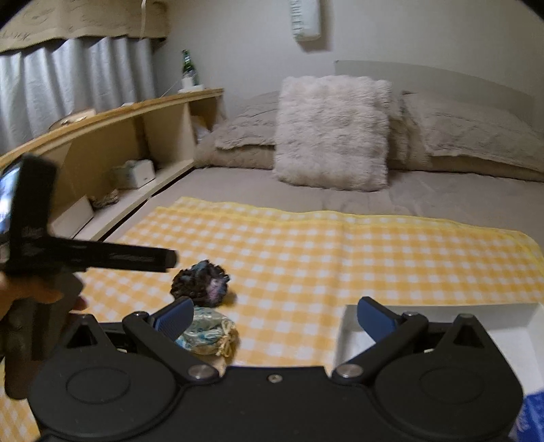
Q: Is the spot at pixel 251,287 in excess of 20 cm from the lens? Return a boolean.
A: true
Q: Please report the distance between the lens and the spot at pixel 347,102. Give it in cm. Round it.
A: 64 cm.
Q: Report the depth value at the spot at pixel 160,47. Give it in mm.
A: That's 1006 mm.
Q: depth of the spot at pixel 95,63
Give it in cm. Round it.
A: It's roughly 65 cm from the lens.
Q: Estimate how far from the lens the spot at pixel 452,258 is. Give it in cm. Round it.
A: Depth: 39 cm.
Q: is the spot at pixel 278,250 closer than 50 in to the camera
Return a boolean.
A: true
